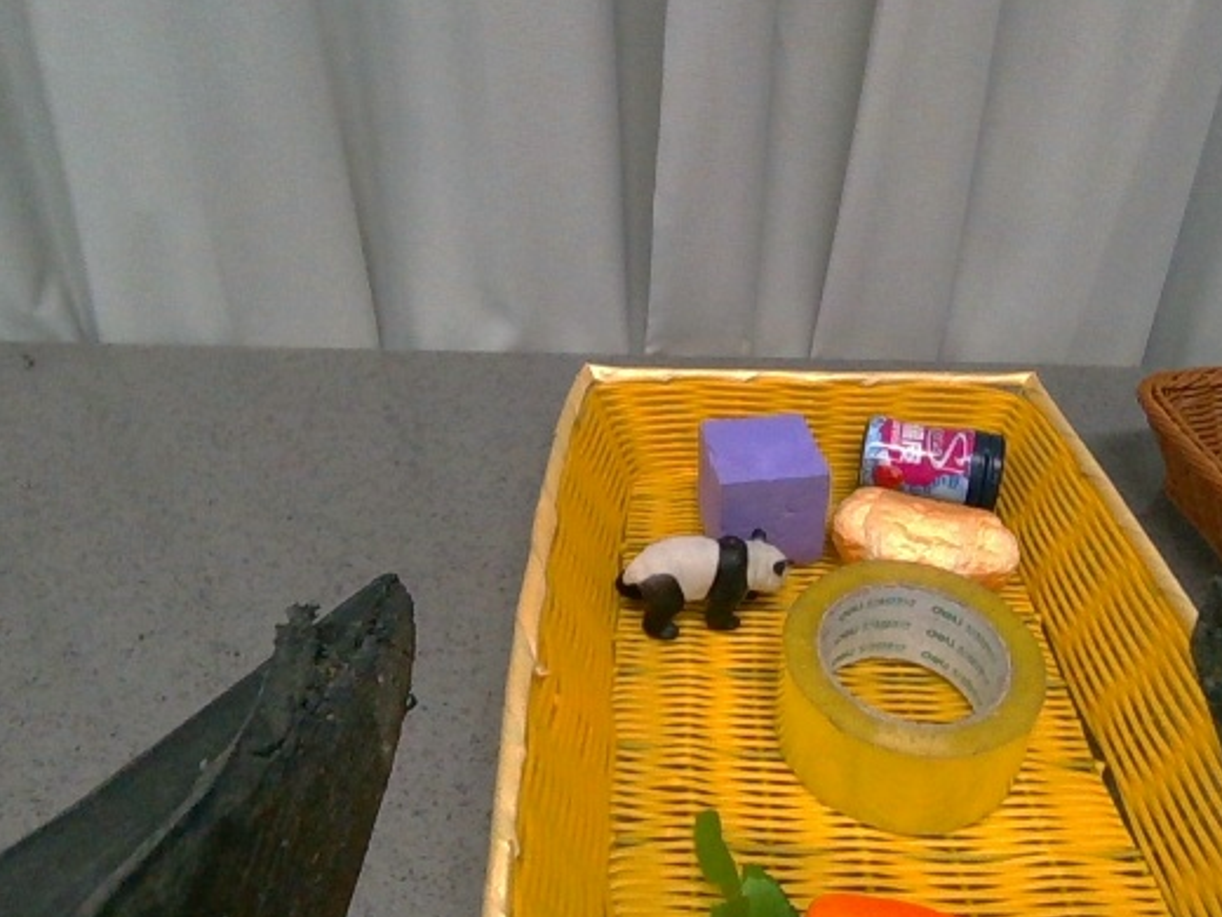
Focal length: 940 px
If arms enter from the left and right edges of the photo and the nearer arm always does the grasp, should the left arm take the tape? no
Splitting the photo down the middle, which half would be wrong to throw away if the tape is needed, right or left? right
